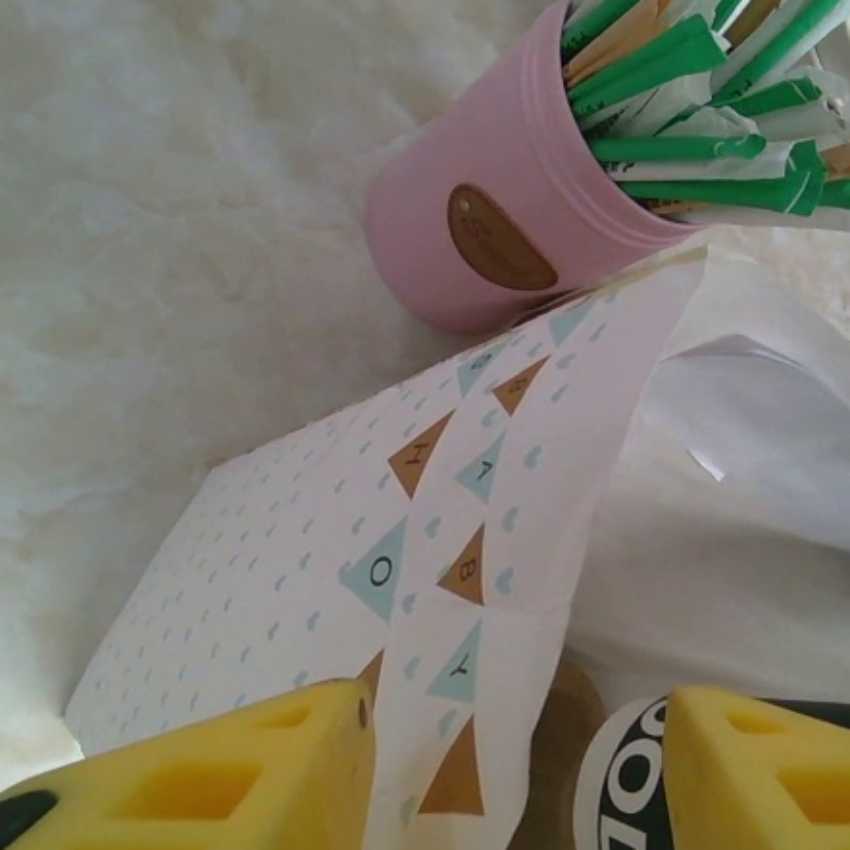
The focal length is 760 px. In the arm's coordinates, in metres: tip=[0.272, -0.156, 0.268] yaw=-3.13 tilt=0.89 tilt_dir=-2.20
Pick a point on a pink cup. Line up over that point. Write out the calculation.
Pink cup: at (499, 216)
Where the gripper would land: (132, 644)
Offset right in the image ≈ 0.100 m
Offset up in the image ≈ 0.169 m
Image right, in the arm's axes = (cos(yaw), sin(yaw)) = (cos(-3.13), sin(-3.13)) = (-1.000, -0.012)
Image up, in the arm's axes = (-sin(yaw), cos(yaw)) = (0.012, -1.000)
Move = offset right × image right + offset up × image up = 0.100 × (-1.000, -0.012) + 0.169 × (0.012, -1.000) = (-0.098, -0.170) m
New position = tip + move = (0.272, -0.156) + (-0.098, -0.170) = (0.174, -0.326) m
Distance to move = √((-0.098)² + (-0.170)²) = 0.196 m
Already lined up (within 0.02 m)? 0.196 ≥ 0.02, so no
